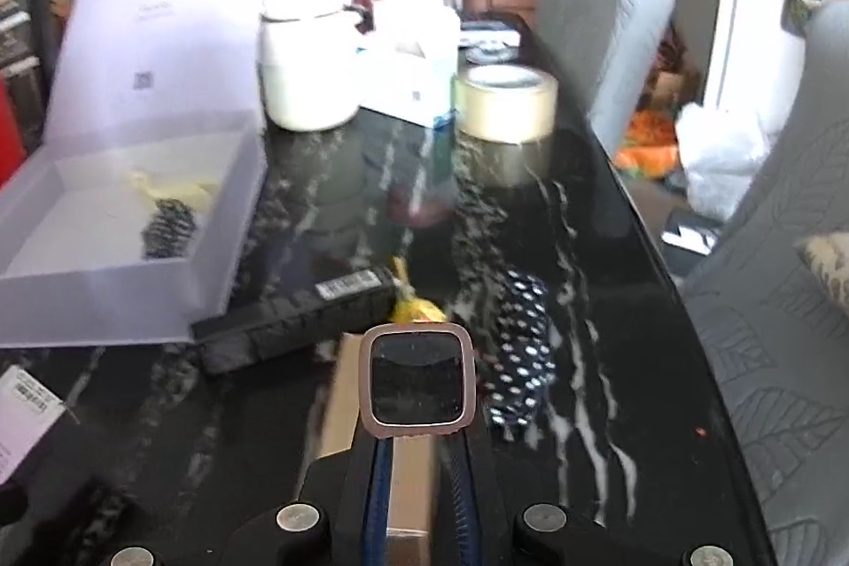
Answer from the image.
Input: Measured from the camera, what are the coordinates of the tape roll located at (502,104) along x right, y down, z forward? Please use cm.
Output: (7.7, -15.3, 48.9)
